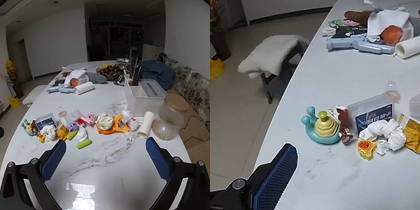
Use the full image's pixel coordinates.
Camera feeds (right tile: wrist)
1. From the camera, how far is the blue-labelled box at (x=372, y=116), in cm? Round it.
about 33 centimetres
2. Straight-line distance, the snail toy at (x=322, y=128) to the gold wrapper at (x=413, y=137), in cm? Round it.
about 17 centimetres
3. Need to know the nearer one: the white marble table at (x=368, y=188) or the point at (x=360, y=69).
the white marble table at (x=368, y=188)
